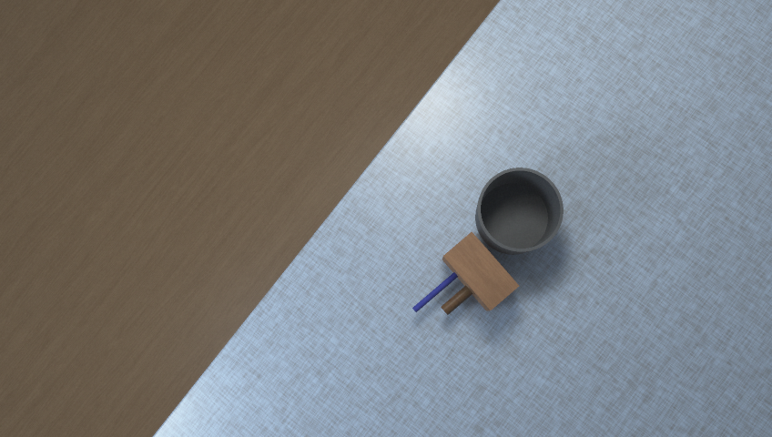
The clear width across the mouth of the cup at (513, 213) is 9.1 cm.
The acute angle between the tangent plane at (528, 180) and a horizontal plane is 88°.
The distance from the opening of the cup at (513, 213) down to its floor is 6.7 cm.
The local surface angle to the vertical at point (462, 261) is 90°.
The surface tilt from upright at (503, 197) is 90°.
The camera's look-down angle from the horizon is 82°.
